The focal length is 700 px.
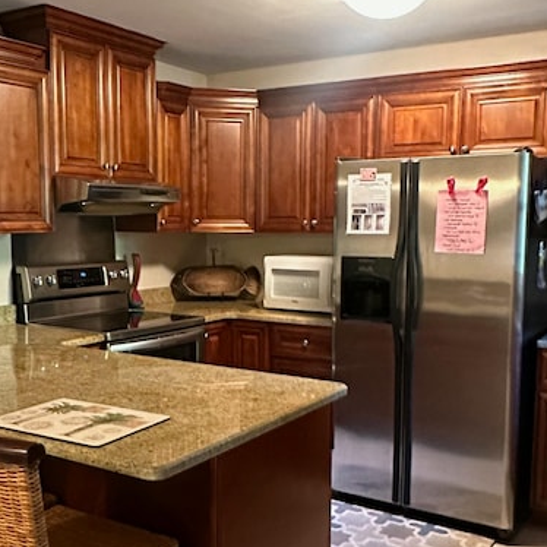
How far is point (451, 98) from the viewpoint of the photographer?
3690 mm

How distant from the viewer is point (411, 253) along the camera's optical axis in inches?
131

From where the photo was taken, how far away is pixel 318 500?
7.17ft

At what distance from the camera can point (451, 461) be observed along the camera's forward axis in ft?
10.8

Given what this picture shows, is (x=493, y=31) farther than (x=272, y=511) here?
Yes

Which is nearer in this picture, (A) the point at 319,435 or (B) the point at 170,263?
(A) the point at 319,435

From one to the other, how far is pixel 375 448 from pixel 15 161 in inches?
86.7

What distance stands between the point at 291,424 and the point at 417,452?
154 cm

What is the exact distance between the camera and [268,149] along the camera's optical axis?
4.33 meters

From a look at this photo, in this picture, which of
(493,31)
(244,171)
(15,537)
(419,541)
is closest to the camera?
(15,537)

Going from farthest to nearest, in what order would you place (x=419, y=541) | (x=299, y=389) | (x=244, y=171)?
1. (x=244, y=171)
2. (x=419, y=541)
3. (x=299, y=389)

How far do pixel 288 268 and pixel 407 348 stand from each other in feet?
3.46

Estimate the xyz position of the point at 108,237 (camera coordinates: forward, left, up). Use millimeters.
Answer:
(4130, 945, 200)

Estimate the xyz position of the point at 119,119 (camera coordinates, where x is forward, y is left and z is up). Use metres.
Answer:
(3.76, 0.79, 0.79)

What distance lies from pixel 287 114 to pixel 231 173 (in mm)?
489

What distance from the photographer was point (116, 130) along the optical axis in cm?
374

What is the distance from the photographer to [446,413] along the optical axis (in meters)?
3.28

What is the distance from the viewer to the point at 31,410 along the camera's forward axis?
6.37ft

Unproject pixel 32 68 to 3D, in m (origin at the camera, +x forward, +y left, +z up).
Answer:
(3.35, 1.10, 0.93)

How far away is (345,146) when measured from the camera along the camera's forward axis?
4.04m

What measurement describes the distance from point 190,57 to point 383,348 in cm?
220

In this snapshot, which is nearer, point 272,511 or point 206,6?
point 272,511

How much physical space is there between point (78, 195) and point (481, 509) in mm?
2420
